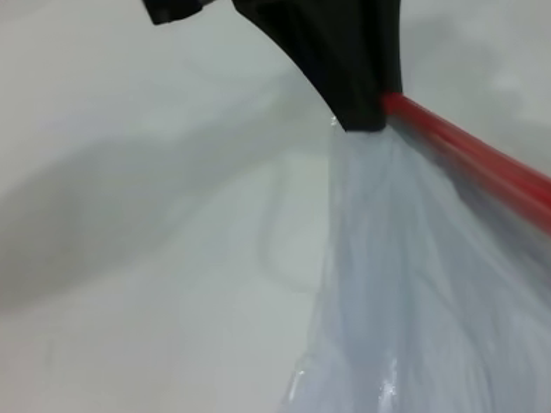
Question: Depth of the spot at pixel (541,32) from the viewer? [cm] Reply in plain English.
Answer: The range from the camera to the spot at pixel (541,32) is 50.3 centimetres.

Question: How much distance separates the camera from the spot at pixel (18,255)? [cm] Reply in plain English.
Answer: In camera coordinates, the spot at pixel (18,255) has a depth of 57.9 centimetres.

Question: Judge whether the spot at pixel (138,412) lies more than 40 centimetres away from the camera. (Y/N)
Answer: Y

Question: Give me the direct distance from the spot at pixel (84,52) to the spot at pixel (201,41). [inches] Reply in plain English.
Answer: The real-world distance between the spot at pixel (84,52) and the spot at pixel (201,41) is approximately 4.3 inches.

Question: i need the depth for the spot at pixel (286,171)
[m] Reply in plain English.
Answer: Measured from the camera, the spot at pixel (286,171) is 0.524 metres away.

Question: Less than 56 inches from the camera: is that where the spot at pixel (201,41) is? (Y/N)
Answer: Y

